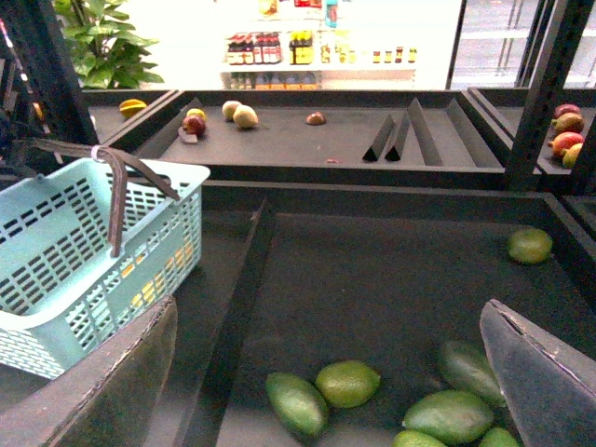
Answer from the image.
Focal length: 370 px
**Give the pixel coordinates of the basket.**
(64, 270)

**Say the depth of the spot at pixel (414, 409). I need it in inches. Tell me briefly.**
Approximately 17.6 in.

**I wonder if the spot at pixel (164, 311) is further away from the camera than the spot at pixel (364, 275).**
No.

